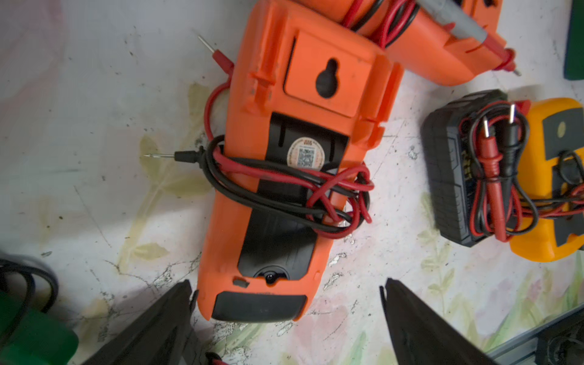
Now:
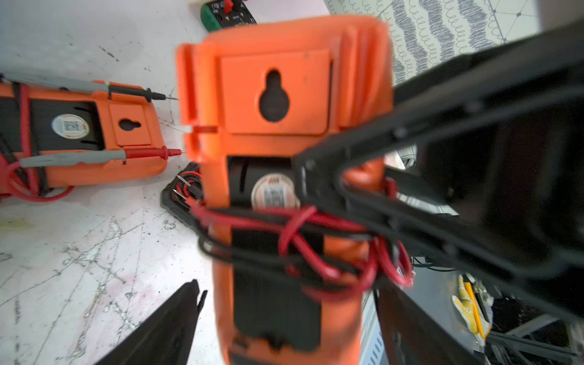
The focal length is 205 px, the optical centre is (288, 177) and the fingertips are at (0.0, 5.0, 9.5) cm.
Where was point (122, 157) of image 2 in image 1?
[481, 41]
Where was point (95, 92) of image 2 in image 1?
out of view
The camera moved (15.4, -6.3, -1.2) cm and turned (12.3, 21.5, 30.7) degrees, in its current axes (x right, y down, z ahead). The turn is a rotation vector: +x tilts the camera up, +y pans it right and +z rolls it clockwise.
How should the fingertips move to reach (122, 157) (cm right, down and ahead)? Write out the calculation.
Same point in image 1: (481, 41)
Lens distortion: small
Without the rotation = (481, 41) rotated by (-12.3, -21.5, -30.7) degrees = (304, 72)
Disparity in x = 304 - 122 = 182 px
Pixels from centre = 304 - 288 = 16 px
Depth = (focal length * move right - pixels from centre * move ahead) / disparity = (205 * 15.4 - 16 * (-1.2)) / 182 = (3157 - (-19.2)) / 182 = 3176.2 / 182 = 17.5 cm
Right of the camera = (x - centre x) * depth / focal length = (122 - 288) * 17.5 / 205 = -14.2 cm
Down from the camera = (y - centre y) * depth / focal length = (157 - 177) * 17.5 / 205 = -1.7 cm
From the fingertips = (right, down, depth) - fingertips = (-14.2, -1.7, 17.5) - (0.0, 5.0, 9.5) = (-14.2, -6.7, 8.0) cm
Between the fingers? no
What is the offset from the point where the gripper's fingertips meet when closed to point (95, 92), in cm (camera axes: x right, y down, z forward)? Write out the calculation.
Same point in image 1: out of view, so can't triangulate
Depth ~ 17.7 cm
Right of the camera ~ -16.7 cm
Down from the camera ~ -6.9 cm
From the fingertips = (right, down, depth) - fingertips = (-16.7, -6.9, 17.7) - (0.0, 5.0, 9.5) = (-16.7, -11.9, 8.2) cm
Between the fingers? no
